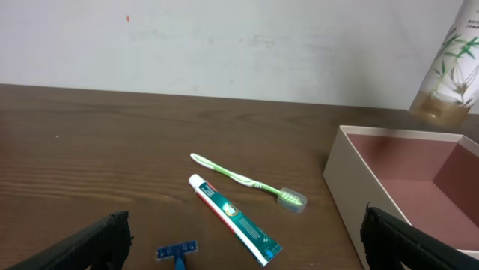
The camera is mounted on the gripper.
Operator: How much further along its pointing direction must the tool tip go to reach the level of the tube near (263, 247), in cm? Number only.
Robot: 11.4
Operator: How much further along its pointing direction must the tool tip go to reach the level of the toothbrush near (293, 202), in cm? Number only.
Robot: 17.5
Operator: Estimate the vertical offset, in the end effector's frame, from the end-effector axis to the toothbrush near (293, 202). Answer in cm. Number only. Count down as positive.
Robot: +14.5
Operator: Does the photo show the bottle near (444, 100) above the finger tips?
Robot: yes
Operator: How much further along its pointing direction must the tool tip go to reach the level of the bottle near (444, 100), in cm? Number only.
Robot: 15.1
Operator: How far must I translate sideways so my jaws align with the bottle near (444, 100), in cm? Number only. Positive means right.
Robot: +19.6
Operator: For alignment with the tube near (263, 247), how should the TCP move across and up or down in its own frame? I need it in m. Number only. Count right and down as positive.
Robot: [+0.026, +0.154]
